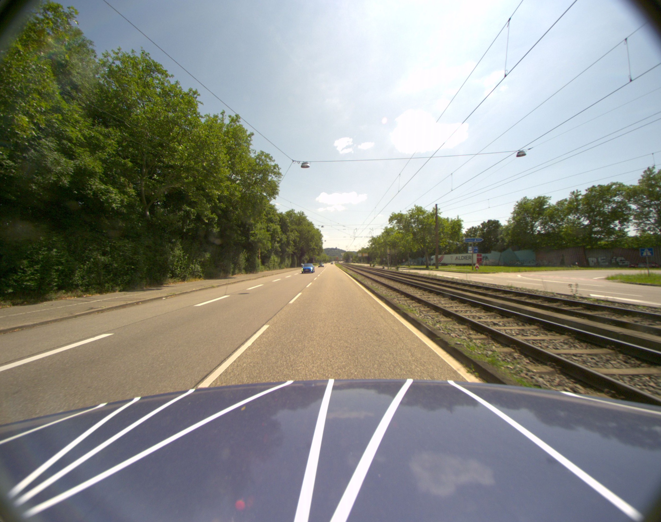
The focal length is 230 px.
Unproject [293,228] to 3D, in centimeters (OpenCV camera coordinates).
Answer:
(-1148, -1064, 7042)

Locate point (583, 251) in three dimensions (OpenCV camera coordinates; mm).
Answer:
(55288, -2541, 50933)

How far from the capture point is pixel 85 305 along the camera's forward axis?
9.71 metres

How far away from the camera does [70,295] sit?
1089 cm

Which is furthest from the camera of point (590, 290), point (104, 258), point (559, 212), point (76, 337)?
point (559, 212)

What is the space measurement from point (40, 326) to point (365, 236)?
37364mm

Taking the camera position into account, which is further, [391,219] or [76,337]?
[391,219]

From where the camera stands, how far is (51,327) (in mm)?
7072

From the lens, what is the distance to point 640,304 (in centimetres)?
802

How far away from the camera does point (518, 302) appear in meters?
8.73

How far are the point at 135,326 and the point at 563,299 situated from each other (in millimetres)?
14493

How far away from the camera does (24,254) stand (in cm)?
924

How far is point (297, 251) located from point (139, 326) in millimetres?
62155

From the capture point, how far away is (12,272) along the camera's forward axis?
9087 millimetres

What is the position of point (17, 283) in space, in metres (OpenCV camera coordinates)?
(-12.29, 0.77, 9.07)

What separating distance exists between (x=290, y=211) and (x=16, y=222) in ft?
205

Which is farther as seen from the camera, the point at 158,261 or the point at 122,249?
the point at 158,261

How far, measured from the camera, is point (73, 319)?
7.73m

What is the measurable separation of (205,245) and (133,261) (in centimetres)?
883

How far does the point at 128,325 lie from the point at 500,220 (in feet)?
287

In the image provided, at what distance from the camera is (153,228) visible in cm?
1634

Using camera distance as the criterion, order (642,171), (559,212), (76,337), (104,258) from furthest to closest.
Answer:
1. (559,212)
2. (642,171)
3. (104,258)
4. (76,337)

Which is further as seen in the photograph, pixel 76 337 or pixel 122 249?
pixel 122 249
